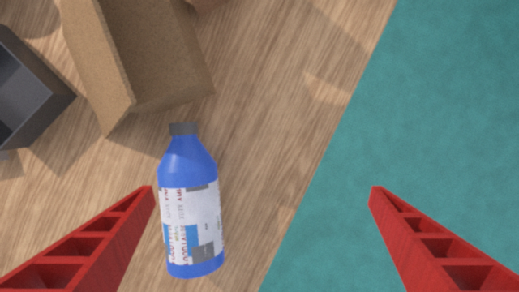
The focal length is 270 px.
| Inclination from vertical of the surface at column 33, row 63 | 0° |
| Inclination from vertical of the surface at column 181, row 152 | 59° |
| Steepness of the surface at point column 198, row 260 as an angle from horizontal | 19° |
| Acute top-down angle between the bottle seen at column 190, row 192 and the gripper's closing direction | 86° |
